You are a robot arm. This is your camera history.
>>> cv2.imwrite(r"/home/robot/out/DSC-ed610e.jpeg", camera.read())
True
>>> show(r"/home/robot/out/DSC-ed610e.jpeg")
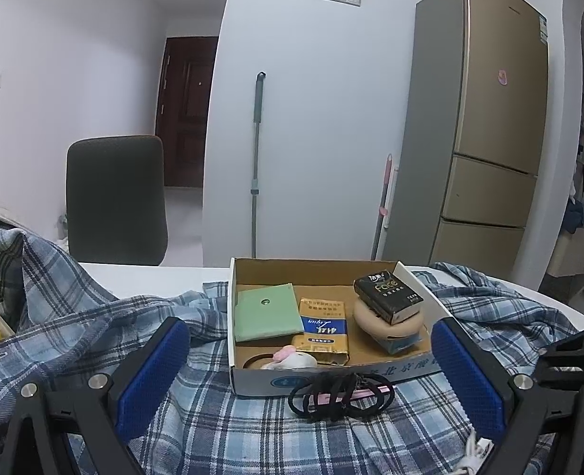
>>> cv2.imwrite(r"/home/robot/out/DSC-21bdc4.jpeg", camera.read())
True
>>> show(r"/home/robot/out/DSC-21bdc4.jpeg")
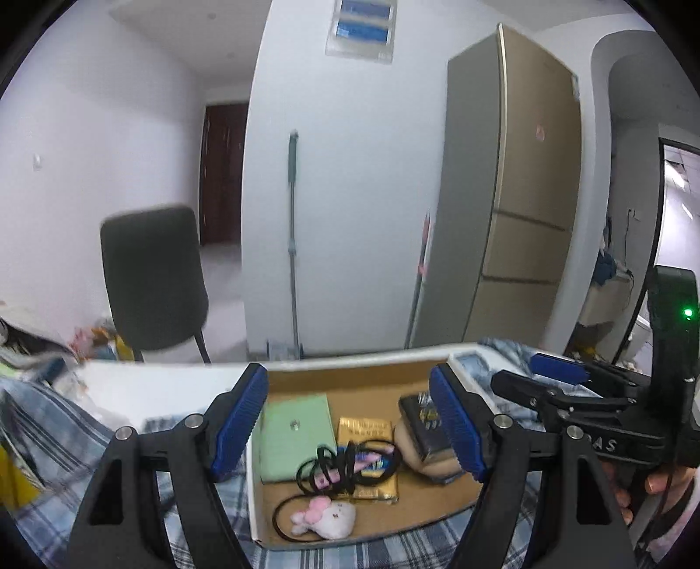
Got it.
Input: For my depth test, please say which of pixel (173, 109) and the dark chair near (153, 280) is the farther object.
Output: Pixel (173, 109).
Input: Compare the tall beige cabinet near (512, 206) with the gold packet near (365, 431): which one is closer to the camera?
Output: The gold packet.
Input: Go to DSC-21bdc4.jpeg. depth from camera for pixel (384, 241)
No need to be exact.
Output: ~1318 millimetres.
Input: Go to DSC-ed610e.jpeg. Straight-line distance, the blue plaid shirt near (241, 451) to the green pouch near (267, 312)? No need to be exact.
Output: ~159 millimetres.
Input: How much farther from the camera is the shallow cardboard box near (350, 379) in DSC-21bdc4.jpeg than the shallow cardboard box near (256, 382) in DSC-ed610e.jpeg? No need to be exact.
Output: 84 millimetres.
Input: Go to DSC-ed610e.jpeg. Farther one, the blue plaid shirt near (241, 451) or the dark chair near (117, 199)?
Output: The dark chair.
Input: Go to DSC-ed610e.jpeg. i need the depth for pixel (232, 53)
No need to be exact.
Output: ~1134 millimetres.
